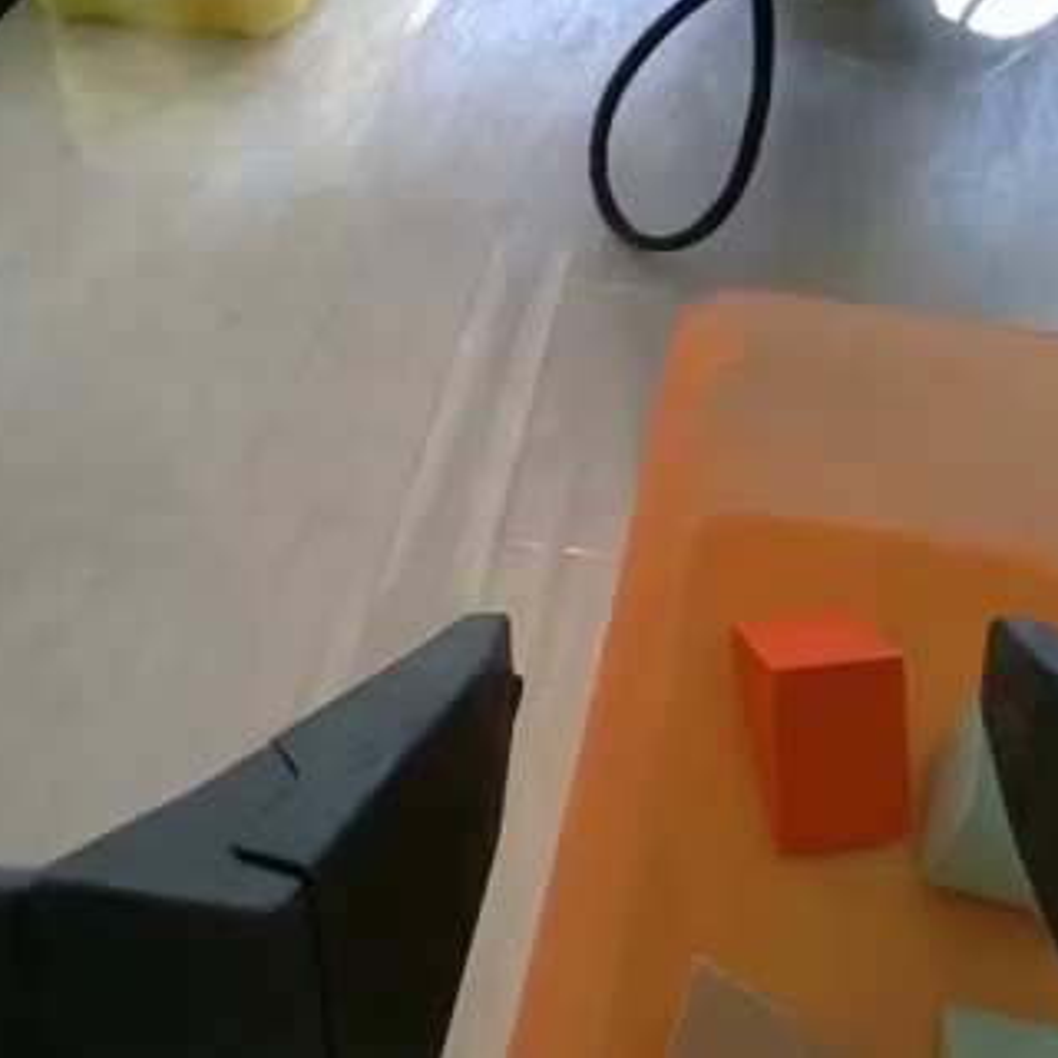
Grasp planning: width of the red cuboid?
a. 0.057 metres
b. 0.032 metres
b
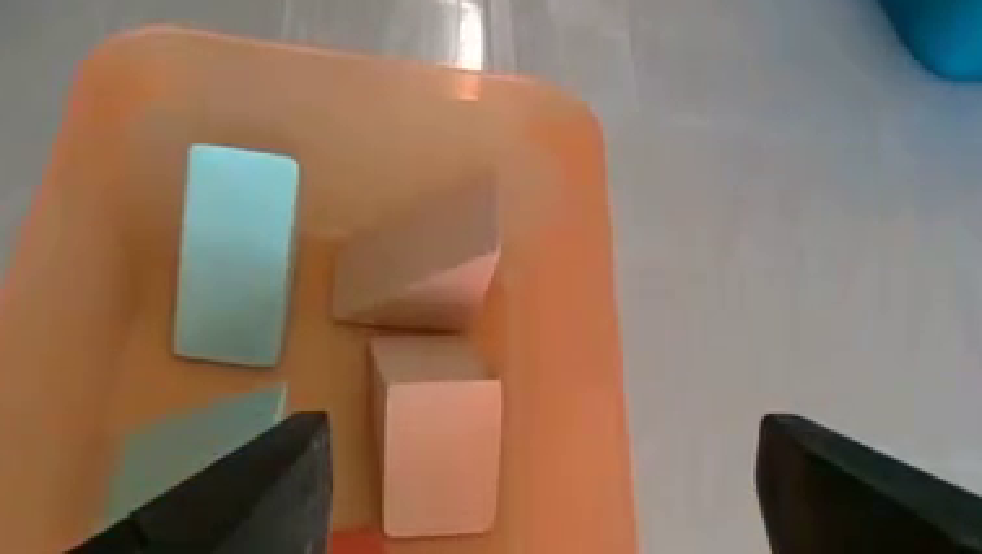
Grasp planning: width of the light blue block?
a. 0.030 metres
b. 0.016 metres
a
